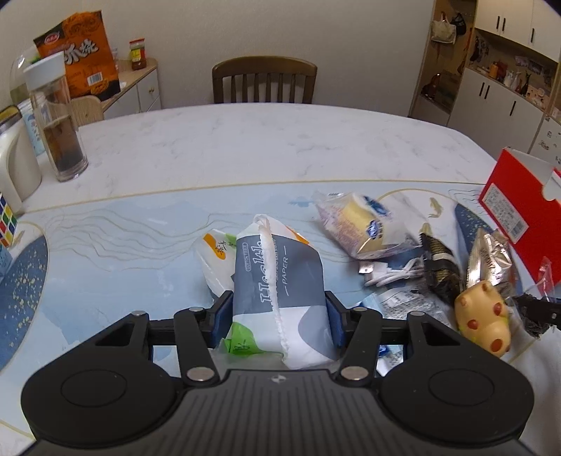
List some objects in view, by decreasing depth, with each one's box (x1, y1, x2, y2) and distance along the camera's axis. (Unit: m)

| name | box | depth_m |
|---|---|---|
| brown wooden chair | [212, 56, 317, 103] | 0.916 |
| brown wooden chair | [71, 95, 104, 127] | 0.447 |
| white charger cable | [365, 257, 424, 287] | 0.226 |
| silver foil wrapper | [466, 228, 516, 299] | 0.207 |
| black snack wrapper | [420, 233, 464, 306] | 0.192 |
| yellow toy with spots | [455, 281, 511, 357] | 0.163 |

